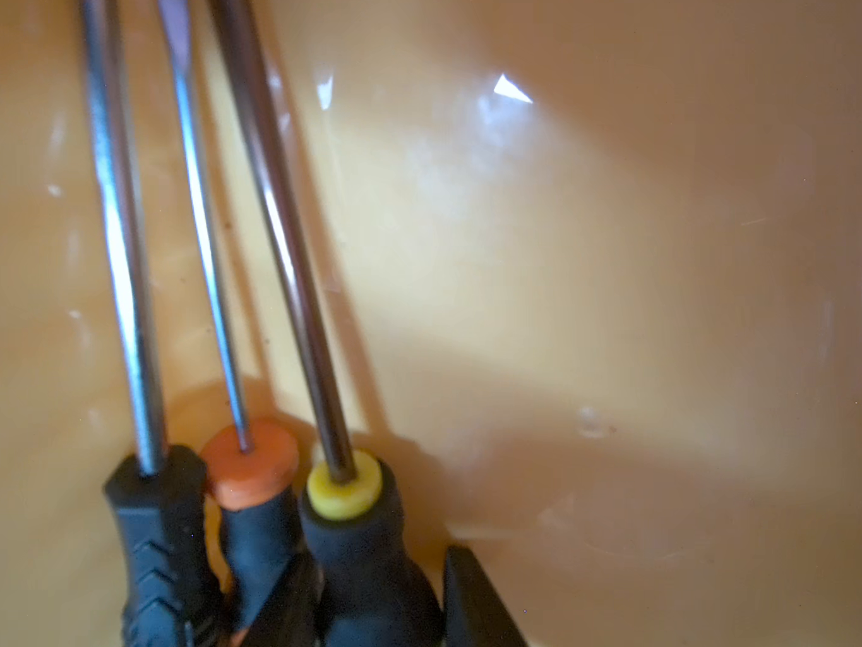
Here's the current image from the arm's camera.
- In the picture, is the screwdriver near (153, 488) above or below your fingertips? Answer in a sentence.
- The screwdriver near (153, 488) appears above the fingertips in the picture.
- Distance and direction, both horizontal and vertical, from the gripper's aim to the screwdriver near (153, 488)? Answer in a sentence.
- Shift 4.5 cm left and 2.5 cm up.
